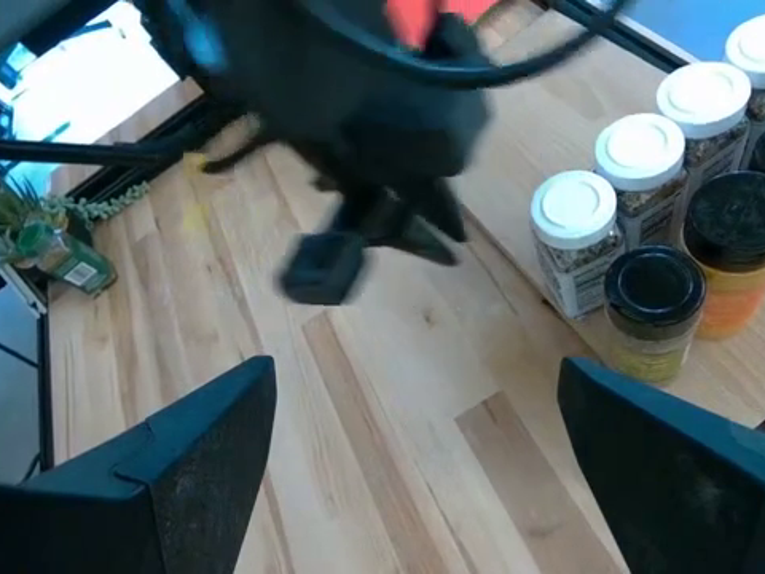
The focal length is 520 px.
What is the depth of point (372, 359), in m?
0.46
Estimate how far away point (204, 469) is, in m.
0.07
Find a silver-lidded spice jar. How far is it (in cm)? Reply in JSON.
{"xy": [703, 93], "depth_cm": 27.9}
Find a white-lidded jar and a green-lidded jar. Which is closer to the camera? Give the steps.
White-lidded jar: pixel (639, 145), depth: about 28.1 cm
Green-lidded jar: pixel (66, 257), depth: about 60.5 cm
Comparison: 28.1 < 60.5
Closer: white-lidded jar
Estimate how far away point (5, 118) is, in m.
2.91
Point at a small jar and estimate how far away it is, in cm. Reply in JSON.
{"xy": [579, 246], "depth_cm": 28.4}
